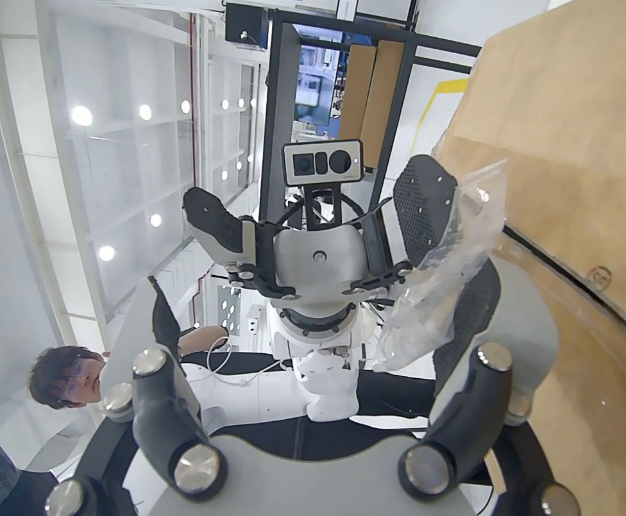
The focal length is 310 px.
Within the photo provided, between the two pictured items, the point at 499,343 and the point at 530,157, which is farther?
the point at 530,157

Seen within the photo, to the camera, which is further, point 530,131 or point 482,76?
point 482,76

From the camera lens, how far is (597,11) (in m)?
0.121

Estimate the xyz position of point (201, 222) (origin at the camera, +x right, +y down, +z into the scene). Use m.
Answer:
(-0.052, -0.014, 0.140)

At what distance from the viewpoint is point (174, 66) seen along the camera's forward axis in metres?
4.442

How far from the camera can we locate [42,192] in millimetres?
3214

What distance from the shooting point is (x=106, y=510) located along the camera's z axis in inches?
2.51

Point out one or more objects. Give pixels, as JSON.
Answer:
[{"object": "crumpled clear plastic bag", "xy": [446, 266]}]

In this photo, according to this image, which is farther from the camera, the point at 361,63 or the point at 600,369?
the point at 361,63

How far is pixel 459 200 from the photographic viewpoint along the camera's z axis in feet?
0.431

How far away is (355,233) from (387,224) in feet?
0.085

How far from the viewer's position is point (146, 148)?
432.0cm

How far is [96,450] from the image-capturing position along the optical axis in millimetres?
74

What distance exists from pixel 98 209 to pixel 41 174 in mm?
757

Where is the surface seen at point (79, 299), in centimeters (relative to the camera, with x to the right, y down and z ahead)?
(-283.7, 53.4, 373.3)

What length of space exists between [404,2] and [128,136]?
12.324ft

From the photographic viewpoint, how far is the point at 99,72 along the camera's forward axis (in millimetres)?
3409

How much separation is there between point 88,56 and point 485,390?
4.643 meters
